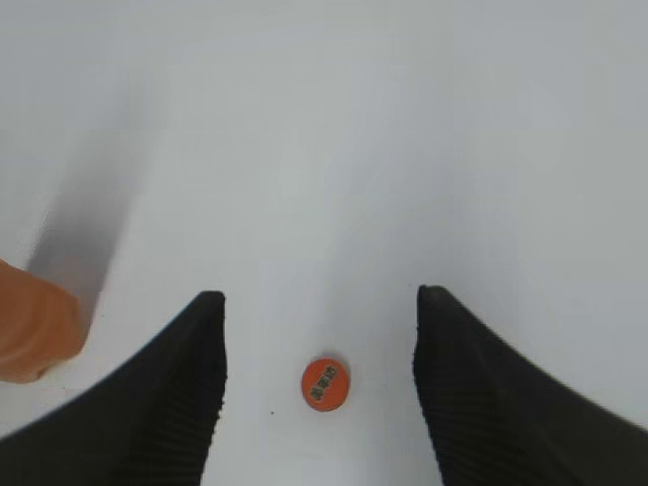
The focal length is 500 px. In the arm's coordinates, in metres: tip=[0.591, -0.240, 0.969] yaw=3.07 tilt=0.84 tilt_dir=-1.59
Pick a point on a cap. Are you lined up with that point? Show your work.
Cap: pixel (324, 383)
Going straight down, the gripper lands at: (336, 395)
Error right in the image ~ -0.006 m
Error up in the image ~ 0.007 m
Image right, in the arm's axes = (cos(yaw), sin(yaw)) = (cos(3.07), sin(3.07)) = (-0.997, 0.072)
Image up, in the arm's axes = (-sin(yaw), cos(yaw)) = (-0.072, -0.997)
Move = error right * image right + error up * image up = -0.006 * (-0.997, 0.072) + 0.007 * (-0.072, -0.997) = (0.005, -0.007) m
New position = tip + move = (0.591, -0.240) + (0.005, -0.007) = (0.596, -0.247) m
Length of the move = sqrt(0.005**2 + (-0.007)**2) = 0.009 m
Lined up (within 0.02 m)? 0.009 < 0.02, so yes
